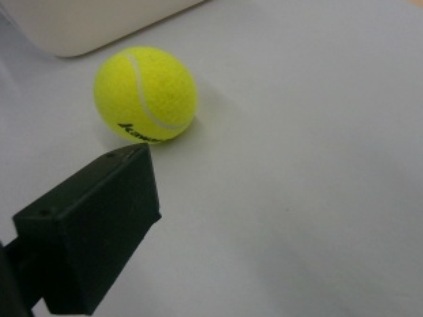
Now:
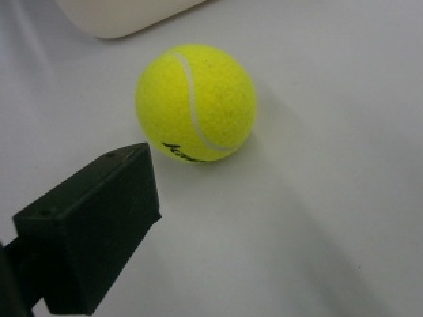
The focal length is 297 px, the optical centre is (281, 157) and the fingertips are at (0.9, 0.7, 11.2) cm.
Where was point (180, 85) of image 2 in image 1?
[128, 74]
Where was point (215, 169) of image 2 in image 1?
[167, 149]
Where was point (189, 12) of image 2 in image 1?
[140, 33]
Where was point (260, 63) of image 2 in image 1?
[204, 67]
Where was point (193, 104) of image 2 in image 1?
[140, 88]
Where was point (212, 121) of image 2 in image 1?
[157, 102]
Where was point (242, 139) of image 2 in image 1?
[186, 119]
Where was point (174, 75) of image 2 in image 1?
[124, 67]
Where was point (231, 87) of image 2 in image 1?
[171, 76]
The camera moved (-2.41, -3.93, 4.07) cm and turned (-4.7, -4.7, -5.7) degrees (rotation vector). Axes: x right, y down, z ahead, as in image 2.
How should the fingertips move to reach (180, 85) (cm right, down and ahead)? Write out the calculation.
Same point in image 1: (128, 74)
Lens distortion: small
Without the rotation = (128, 74) rotated by (4.7, 4.7, 5.7) degrees = (164, 37)
Shift in y = 37 - 85 = -48 px
Pixels from centre = 37 - 157 = -120 px
Depth = (focal length * move down - pixels from centre * move ahead) / shift = (297 * (-3.93) - (-120) * 4.07) / (-48) = (-1167.21 - (-488.4)) / (-48) = -678.81 / (-48) = 14.1 cm
Right of the camera = (x - centre x) * depth / focal length = (180 - 281) * 14.1 / 297 = -4.8 cm
Down from the camera = (y - centre y) * depth / focal length = (85 - 157) * 14.1 / 297 = -3.4 cm
Offset = (right, down, depth) - fingertips = (-4.8, -3.4, 14.1) - (0.9, 0.7, 11.2) = (-5.7, -4.1, 2.9) cm
Between the fingers? no
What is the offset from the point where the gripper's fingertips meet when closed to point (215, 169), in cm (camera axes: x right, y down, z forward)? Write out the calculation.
Same point in image 1: (167, 149)
Lens distortion: small
Without the rotation = (167, 149) rotated by (4.7, 4.7, 5.7) degrees = (196, 115)
Shift in y = 115 - 169 = -54 px
Pixels from centre = 115 - 157 = -42 px
Depth = (focal length * move down - pixels from centre * move ahead) / shift = (297 * (-3.93) - (-42) * 4.07) / (-54) = (-1167.21 - (-170.94)) / (-54) = -996.27 / (-54) = 18.4 cm
Right of the camera = (x - centre x) * depth / focal length = (215 - 281) * 18.4 / 297 = -4.1 cm
Down from the camera = (y - centre y) * depth / focal length = (169 - 157) * 18.4 / 297 = 0.7 cm
Offset = (right, down, depth) - fingertips = (-4.1, 0.7, 18.4) - (0.9, 0.7, 11.2) = (-5.0, 0.0, 7.2) cm
Between the fingers? no
